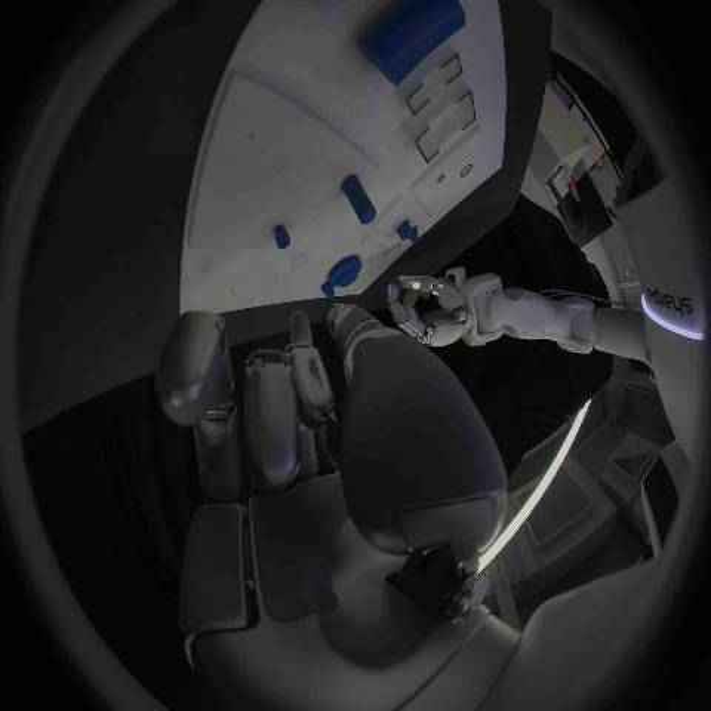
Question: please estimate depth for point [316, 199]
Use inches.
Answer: 6.1 in

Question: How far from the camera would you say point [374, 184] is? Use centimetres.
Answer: 17.2 cm

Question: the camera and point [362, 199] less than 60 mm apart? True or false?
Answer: false

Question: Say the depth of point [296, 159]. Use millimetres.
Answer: 112 mm

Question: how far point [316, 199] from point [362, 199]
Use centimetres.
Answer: 4.1 cm

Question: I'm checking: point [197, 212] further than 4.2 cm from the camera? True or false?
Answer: true

